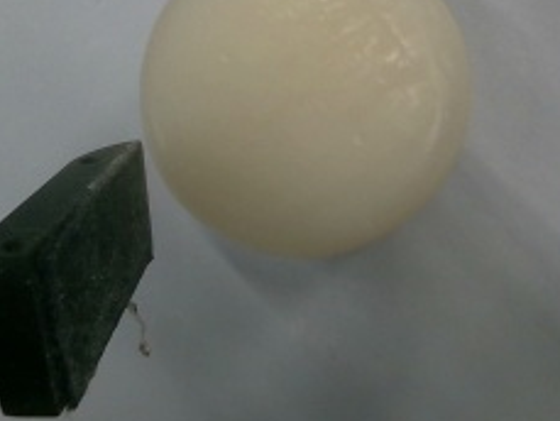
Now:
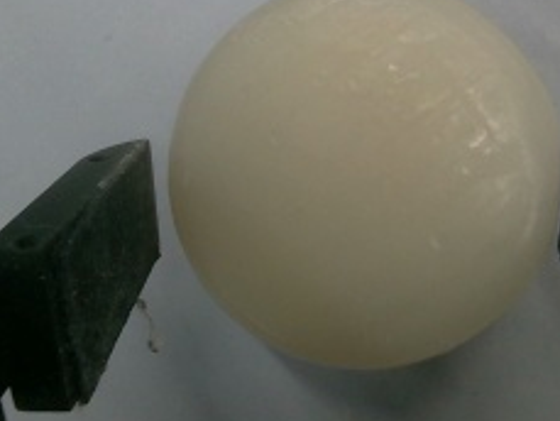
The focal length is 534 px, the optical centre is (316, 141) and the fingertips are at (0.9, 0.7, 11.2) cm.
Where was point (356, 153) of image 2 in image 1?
[292, 68]
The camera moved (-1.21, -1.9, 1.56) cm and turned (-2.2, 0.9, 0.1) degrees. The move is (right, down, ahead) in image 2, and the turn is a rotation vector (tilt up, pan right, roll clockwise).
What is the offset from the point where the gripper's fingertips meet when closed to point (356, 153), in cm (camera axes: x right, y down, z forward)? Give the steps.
In image 1: (292, 68)
Lens distortion: small
Without the rotation = (292, 68) rotated by (2.2, -0.9, -0.1) degrees = (283, 47)
Shift in y = 47 − 153 = -106 px
Pixels from centre = 47 − 141 = -94 px
Depth = (focal length × move down − pixels from centre × move ahead) / shift = (534 × (-1.9) − (-94) × 1.56) / (-106) = (-1014.6 − (-146.64)) / (-106) = -867.96 / (-106) = 8.2 cm
Right of the camera = (x − centre x) × depth / focal length = (356 − 316) × 8.2 / 534 = 0.6 cm
Down from the camera = (y − centre y) × depth / focal length = (153 − 141) × 8.2 / 534 = 0.2 cm
From the fingertips = (right, down, depth) − fingertips = (0.6, 0.2, 8.2) − (0.9, 0.7, 11.2) = (-0.3, -0.5, -3.0) cm
Between the fingers? maybe
